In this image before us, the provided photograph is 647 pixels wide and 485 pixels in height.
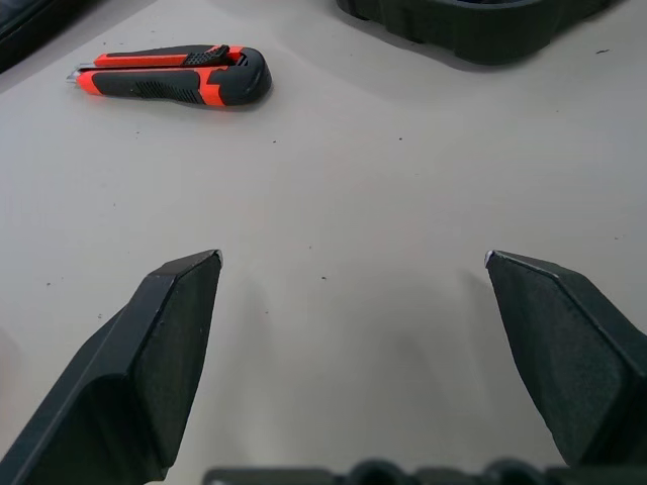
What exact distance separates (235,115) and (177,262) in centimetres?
12.5

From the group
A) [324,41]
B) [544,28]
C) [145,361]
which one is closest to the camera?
[145,361]

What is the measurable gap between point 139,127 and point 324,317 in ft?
0.503

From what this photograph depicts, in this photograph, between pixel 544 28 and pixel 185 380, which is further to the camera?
pixel 544 28

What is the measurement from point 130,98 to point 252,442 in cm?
20.4

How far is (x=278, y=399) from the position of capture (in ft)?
0.351

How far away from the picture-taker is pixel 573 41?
16.6 cm

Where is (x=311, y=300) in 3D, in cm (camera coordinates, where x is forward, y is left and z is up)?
(12.3, 0.4, -1.8)

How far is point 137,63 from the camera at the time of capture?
22.4cm

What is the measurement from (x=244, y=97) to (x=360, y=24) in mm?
80

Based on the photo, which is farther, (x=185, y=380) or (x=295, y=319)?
(x=295, y=319)

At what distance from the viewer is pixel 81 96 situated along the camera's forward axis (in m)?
0.240

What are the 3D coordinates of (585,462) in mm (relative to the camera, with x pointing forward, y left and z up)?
(63, -42, -35)

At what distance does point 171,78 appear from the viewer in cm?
20.5

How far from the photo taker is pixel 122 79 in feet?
0.723

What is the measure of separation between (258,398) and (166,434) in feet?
0.140

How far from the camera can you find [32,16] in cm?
29.5

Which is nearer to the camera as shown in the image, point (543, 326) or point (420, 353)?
point (543, 326)

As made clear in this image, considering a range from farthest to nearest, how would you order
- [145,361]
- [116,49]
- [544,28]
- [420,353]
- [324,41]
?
[116,49] > [324,41] > [544,28] > [420,353] > [145,361]

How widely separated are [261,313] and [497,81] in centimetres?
13.2

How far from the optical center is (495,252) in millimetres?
99

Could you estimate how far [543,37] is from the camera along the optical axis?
0.166 meters

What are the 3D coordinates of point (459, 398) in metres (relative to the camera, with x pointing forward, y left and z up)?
(0.097, -0.033, -0.038)
